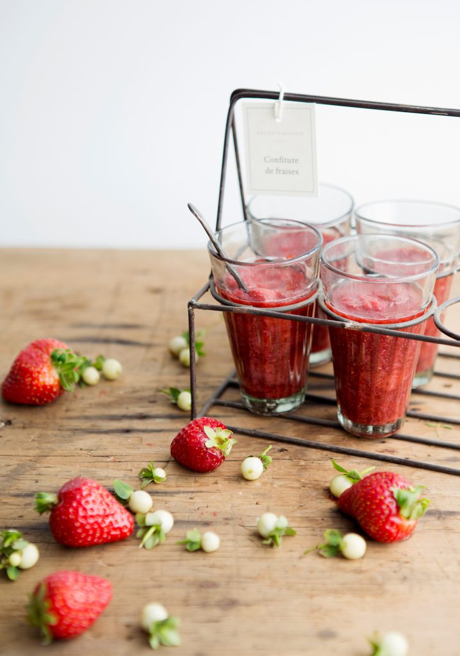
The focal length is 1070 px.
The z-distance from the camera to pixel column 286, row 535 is 51.2cm.
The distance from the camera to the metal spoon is 55.8cm.
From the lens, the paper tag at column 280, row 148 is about 57.8cm away.
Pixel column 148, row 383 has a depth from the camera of 64.0cm.
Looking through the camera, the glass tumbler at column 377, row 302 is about 54.1cm away.
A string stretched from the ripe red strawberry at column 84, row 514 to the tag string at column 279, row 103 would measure 23.4cm.
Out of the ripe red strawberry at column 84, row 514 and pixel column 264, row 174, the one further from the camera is pixel column 264, row 174.
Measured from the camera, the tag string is 56.3cm away.
